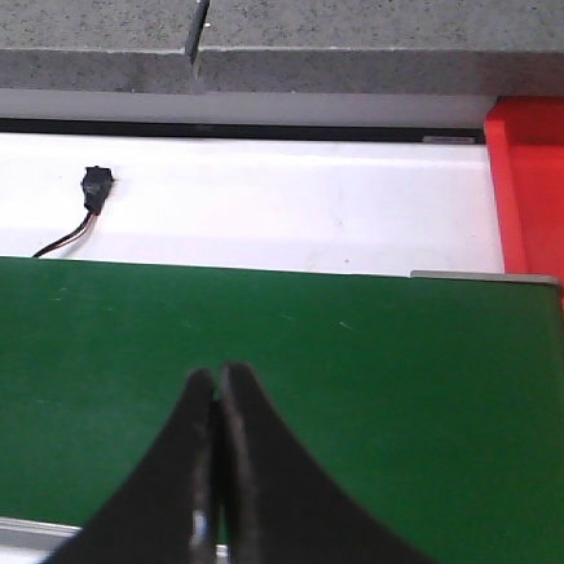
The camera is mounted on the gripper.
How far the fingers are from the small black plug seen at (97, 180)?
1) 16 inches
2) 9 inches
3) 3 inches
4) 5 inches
1)
